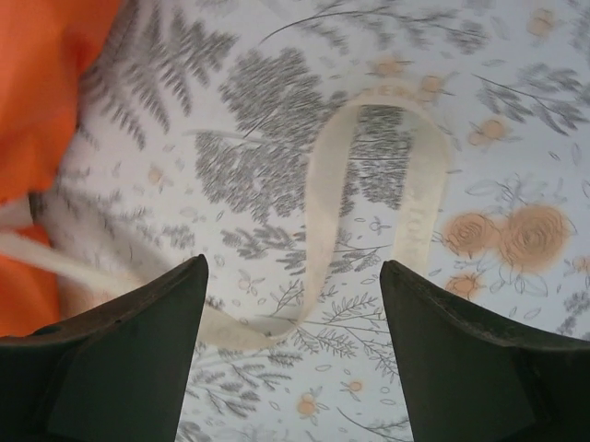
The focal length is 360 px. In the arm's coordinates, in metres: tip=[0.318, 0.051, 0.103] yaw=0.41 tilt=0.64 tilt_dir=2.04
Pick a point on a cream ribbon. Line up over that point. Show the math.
Cream ribbon: at (219, 331)
Spot straight below the gripper: (300, 216)
Offset right in the image ≈ -0.058 m
Offset up in the image ≈ -0.087 m
Image right, in the arm's axes = (cos(yaw), sin(yaw)) = (cos(0.41), sin(0.41)) = (0.917, 0.399)
Image up, in the arm's axes = (-sin(yaw), cos(yaw)) = (-0.399, 0.917)
Move = offset right × image right + offset up × image up = -0.058 × (0.917, 0.399) + (-0.087) × (-0.399, 0.917) = (-0.018, -0.103) m
New position = tip + move = (0.318, 0.051) + (-0.018, -0.103) = (0.300, -0.052) m
Distance to move = √((-0.018)² + (-0.103)²) = 0.105 m
Lined up already (within 0.02 m)? 0.105 ≥ 0.02, so no
